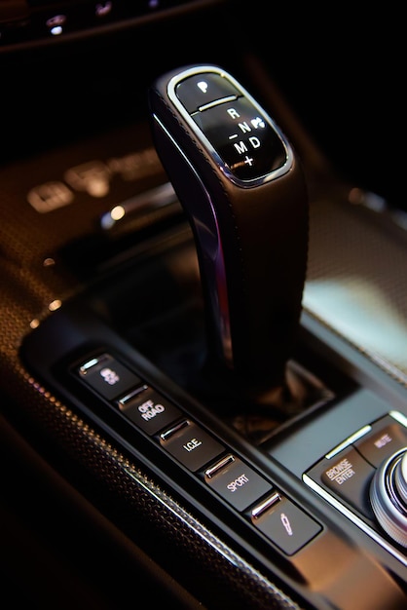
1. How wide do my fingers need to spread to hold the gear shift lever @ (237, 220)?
It's about 4.2 cm across.
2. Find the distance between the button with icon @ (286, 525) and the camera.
It's about 40.6 cm away.
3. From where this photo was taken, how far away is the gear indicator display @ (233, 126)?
Looks like 40.5 cm.
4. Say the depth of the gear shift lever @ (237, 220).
Depth: 39.6 cm.
